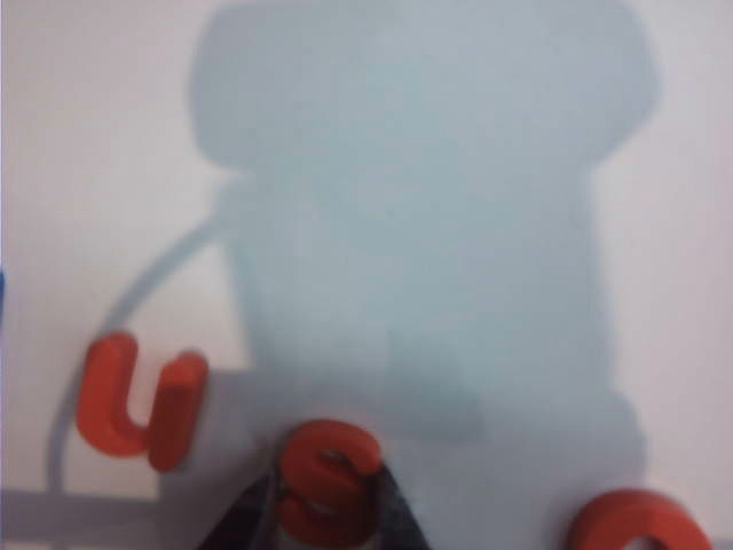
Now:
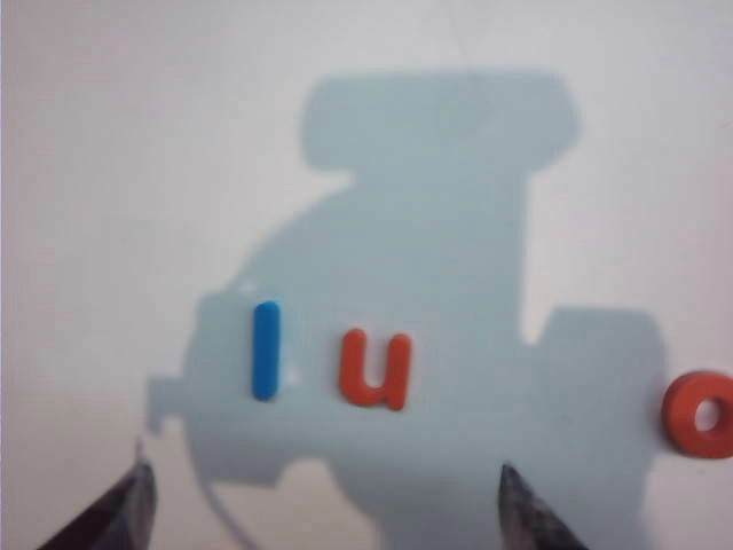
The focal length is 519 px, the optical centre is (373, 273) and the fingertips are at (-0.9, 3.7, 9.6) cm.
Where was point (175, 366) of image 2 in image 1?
out of view
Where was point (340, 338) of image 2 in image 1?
[87, 346]
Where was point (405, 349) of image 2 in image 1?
[191, 377]
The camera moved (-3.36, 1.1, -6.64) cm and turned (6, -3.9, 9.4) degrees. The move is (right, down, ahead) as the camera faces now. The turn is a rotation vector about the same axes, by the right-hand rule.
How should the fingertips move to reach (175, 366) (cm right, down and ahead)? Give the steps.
Match in image 1: out of view, so can't triangulate
Depth by eye ≈ 17.8 cm
Right of the camera = (x − centre x) × depth / focal length = (175 − 373) × 17.8 / 519 = -6.8 cm
Down from the camera = (y − centre y) × depth / focal length = (366 − 273) × 17.8 / 519 = 3.2 cm
From the fingertips = (right, down, depth) − fingertips = (-6.8, 3.2, 17.8) − (-0.9, 3.7, 9.6) = (-5.9, -0.5, 8.2) cm
If I closed now, would that point be between the fingertips? no
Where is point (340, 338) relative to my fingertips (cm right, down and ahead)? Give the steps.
Match in image 1: (87, 346)
Lens distortion: small
With the camera's turn undone = (87, 346) rotated by (-6, 3.9, -9.4) degrees = (145, 442)
Shift in x = 145 − 340 = -195 px
Pixels from centre = 145 − 373 = -228 px
Depth = (focal length × move right − pixels from centre × move ahead) / shift = (519 × (-3.36) − (-228) × (-6.64)) / (-195) = (-1743.84 − 1513.92) / (-195) = -3257.76 / (-195) = 16.7 cm
Right of the camera = (x − centre x) × depth / focal length = (340 − 373) × 16.7 / 519 = -1.1 cm
Down from the camera = (y − centre y) × depth / focal length = (338 − 273) × 16.7 / 519 = 2.1 cm
From the fingertips = (right, down, depth) − fingertips = (-1.1, 2.1, 16.7) − (-0.9, 3.7, 9.6) = (-0.2, -1.6, 7.1) cm
If I closed now, would that point be between the fingertips? no
